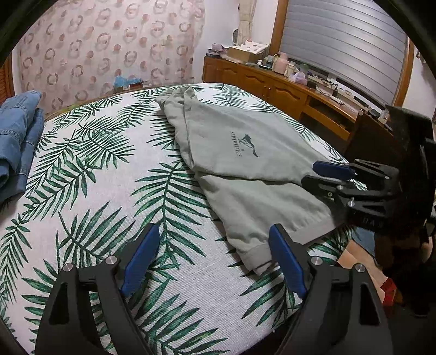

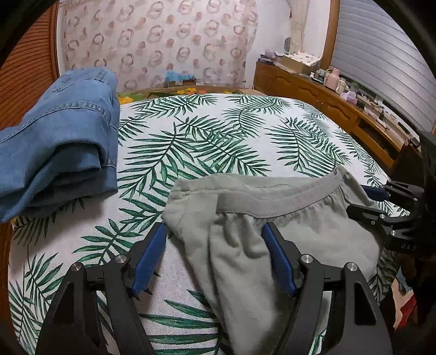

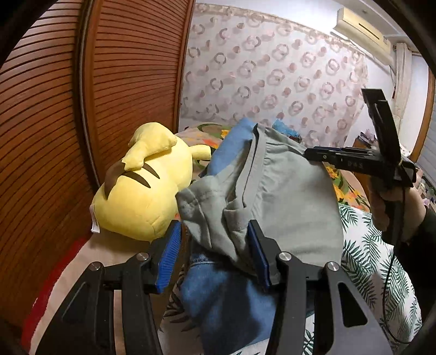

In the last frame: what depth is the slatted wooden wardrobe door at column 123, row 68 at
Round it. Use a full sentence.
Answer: From where the picture was taken, the slatted wooden wardrobe door at column 123, row 68 is about 41 cm away.
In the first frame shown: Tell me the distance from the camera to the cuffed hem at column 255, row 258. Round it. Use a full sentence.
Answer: The scene depth at the cuffed hem at column 255, row 258 is 10 cm.
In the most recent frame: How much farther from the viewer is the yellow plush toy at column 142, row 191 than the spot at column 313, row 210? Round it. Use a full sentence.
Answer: The depth offset of the yellow plush toy at column 142, row 191 relative to the spot at column 313, row 210 is 20 cm.
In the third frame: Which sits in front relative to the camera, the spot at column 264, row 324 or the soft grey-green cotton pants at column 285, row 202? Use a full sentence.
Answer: Weighing the spot at column 264, row 324 against the soft grey-green cotton pants at column 285, row 202 for camera distance, the nearer is the spot at column 264, row 324.
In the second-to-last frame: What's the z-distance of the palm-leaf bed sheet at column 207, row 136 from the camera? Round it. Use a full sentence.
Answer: The palm-leaf bed sheet at column 207, row 136 has a depth from the camera of 22 cm.
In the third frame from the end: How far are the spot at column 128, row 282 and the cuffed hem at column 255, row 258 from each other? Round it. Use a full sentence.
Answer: The 3D distance between the spot at column 128, row 282 and the cuffed hem at column 255, row 258 comes to 8 cm.
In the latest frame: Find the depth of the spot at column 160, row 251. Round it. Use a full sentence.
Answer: From the lens, the spot at column 160, row 251 is about 8 cm away.
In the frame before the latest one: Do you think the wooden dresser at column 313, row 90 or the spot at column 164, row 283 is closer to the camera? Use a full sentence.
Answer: Of the spot at column 164, row 283 and the wooden dresser at column 313, row 90, the one nearer the lens is the spot at column 164, row 283.
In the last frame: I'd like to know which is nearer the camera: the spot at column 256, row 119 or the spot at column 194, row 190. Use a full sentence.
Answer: Between the spot at column 194, row 190 and the spot at column 256, row 119, the nearer to the camera turns out to be the spot at column 194, row 190.
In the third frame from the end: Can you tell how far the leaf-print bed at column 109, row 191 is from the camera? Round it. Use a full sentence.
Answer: Seen from the camera, the leaf-print bed at column 109, row 191 lies at a depth of 13 cm.
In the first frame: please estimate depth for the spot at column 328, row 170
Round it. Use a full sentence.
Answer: Along the camera's viewing axis, the spot at column 328, row 170 is 16 cm out.
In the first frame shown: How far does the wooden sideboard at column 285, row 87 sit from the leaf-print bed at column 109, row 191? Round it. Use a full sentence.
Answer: The straight-line distance between the leaf-print bed at column 109, row 191 and the wooden sideboard at column 285, row 87 is 138 cm.
